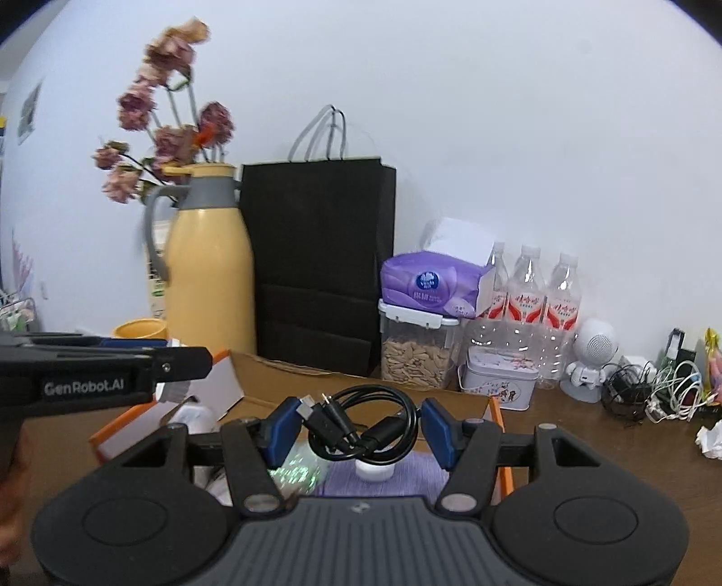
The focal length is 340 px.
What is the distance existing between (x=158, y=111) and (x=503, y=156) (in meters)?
0.812

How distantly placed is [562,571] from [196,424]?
300 mm

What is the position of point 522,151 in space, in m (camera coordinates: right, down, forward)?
(0.263, -0.286, 0.452)

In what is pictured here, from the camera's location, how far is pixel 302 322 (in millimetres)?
530

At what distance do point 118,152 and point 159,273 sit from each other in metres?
0.379

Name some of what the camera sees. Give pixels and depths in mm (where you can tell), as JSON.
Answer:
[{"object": "coiled black cable", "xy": [361, 426]}, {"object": "purple cloth", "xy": [406, 478], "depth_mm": 229}]

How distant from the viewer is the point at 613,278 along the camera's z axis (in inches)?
18.14

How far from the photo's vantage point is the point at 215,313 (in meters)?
0.422

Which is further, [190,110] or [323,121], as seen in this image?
[190,110]

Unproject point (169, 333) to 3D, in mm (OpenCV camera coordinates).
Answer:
(-282, 11, 436)

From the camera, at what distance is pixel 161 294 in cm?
52.6

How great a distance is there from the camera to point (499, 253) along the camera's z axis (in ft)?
1.587

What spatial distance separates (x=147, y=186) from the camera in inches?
19.07

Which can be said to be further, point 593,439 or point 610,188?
point 610,188

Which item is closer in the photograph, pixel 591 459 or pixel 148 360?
pixel 591 459

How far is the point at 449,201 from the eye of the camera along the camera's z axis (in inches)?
20.30

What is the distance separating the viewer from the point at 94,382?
0.326 ft

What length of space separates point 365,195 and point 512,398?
1.159 feet
